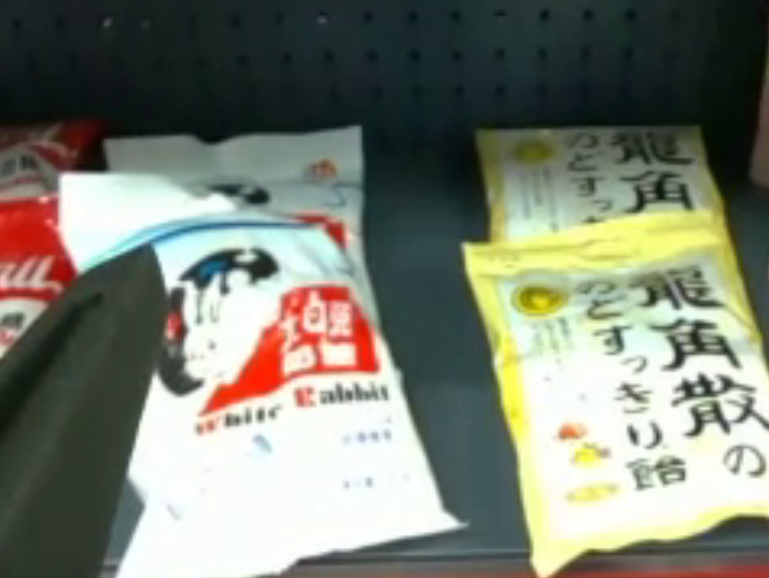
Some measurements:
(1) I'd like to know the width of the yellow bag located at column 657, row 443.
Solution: ~113 millimeters
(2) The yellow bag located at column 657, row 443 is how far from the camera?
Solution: ~431 millimeters
